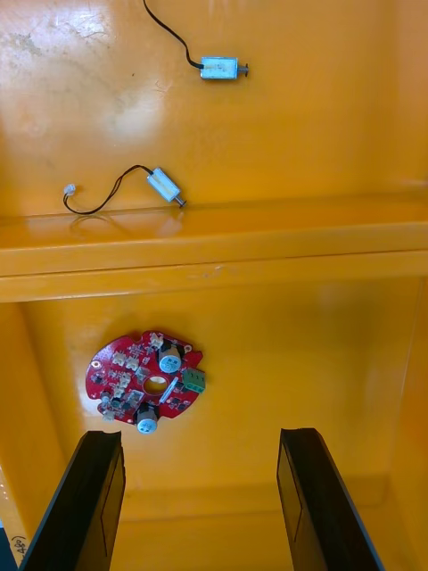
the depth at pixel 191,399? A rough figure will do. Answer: It's roughly 11 inches from the lens.
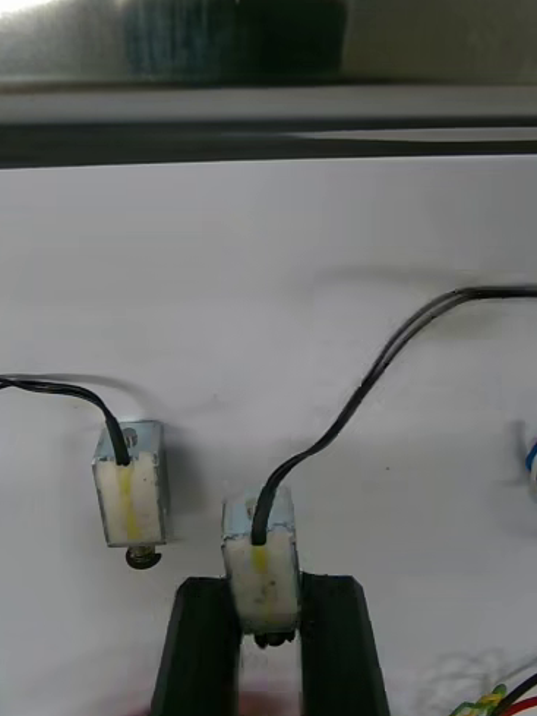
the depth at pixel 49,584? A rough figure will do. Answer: It's roughly 5 inches from the lens.
